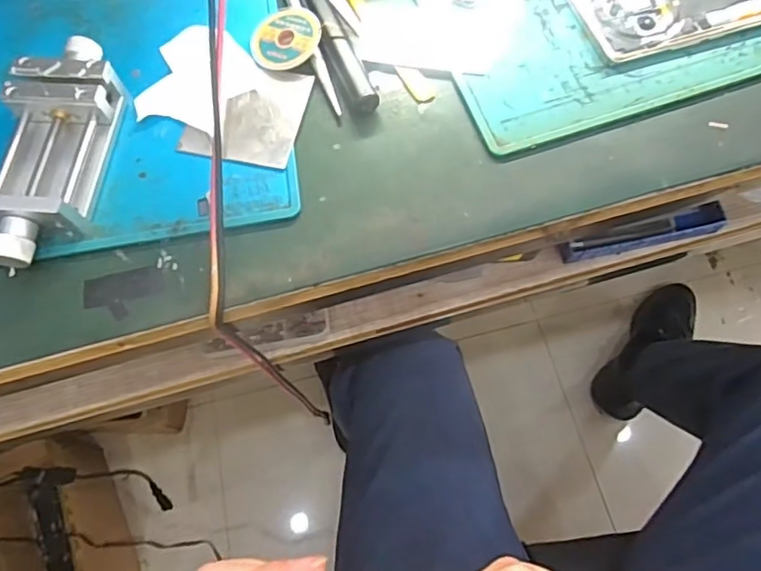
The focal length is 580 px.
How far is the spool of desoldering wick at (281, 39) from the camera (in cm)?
36.4
